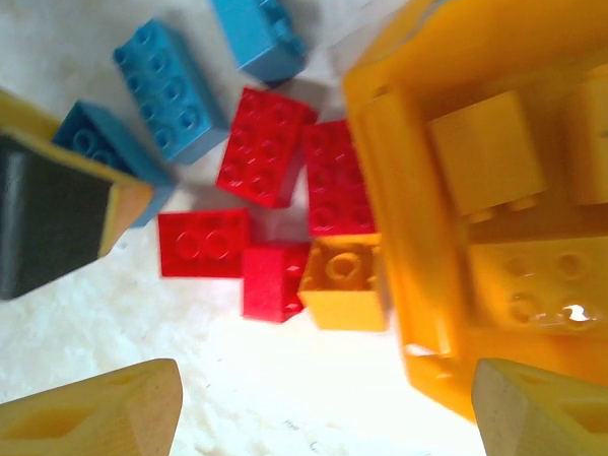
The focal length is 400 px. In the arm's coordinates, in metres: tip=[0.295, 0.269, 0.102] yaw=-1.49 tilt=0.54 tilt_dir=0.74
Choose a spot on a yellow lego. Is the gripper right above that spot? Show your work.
Yellow lego: pixel (345, 281)
Spot straight below the gripper: (386, 311)
Error right in the image ≈ -0.017 m
Error up in the image ≈ 0.010 m
Image right, in the arm's axes = (cos(yaw), sin(yaw)) = (cos(-1.49), sin(-1.49)) = (0.081, -0.997)
Image up, in the arm's axes = (-sin(yaw), cos(yaw)) = (0.997, 0.081)
Move = error right * image right + error up * image up = -0.017 * (0.081, -0.997) + 0.010 * (0.997, 0.081) = (0.009, 0.018) m
New position = tip + move = (0.295, 0.269) + (0.009, 0.018) = (0.304, 0.287) m
Length of the move = sqrt(0.009^2 + 0.018^2) = 0.02012 m
Lined up (within 0.02 m)? 0.02012 >= 0.02, so no
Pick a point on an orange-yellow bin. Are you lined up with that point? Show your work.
Orange-yellow bin: pixel (406, 234)
Spot straight below the gripper: (386, 311)
Error right in the image ≈ 0.011 m
Error up in the image ≈ 0.031 m
Image right, in the arm's axes = (cos(yaw), sin(yaw)) = (cos(-1.49), sin(-1.49)) = (0.081, -0.997)
Image up, in the arm's axes = (-sin(yaw), cos(yaw)) = (0.997, 0.081)
Move = error right * image right + error up * image up = 0.011 * (0.081, -0.997) + 0.031 * (0.997, 0.081) = (0.032, -0.008) m
New position = tip + move = (0.295, 0.269) + (0.032, -0.008) = (0.327, 0.261) m
Length of the move = sqrt(0.032^2 + (-0.008)^2) = 0.033 m
Lined up (within 0.02 m)? 0.033 >= 0.02, so no
